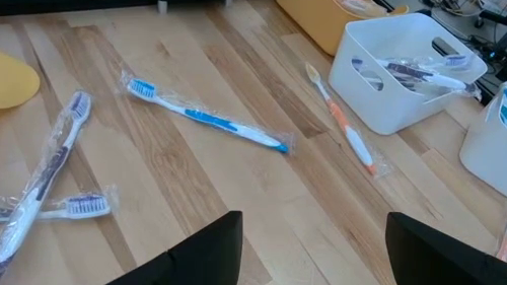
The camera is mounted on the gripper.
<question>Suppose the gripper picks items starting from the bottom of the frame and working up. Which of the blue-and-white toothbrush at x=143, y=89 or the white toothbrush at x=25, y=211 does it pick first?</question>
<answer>the white toothbrush</answer>
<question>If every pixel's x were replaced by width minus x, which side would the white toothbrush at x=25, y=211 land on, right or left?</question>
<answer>right</answer>
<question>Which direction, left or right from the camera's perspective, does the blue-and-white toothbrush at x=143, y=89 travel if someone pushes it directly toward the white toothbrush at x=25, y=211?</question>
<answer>left</answer>
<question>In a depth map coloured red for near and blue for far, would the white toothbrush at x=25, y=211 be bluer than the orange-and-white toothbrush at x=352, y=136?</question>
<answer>no</answer>
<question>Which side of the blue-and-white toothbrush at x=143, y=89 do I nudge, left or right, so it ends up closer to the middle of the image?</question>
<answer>left</answer>
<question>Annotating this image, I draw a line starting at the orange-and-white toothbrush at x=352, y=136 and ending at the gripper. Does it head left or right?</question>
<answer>left</answer>
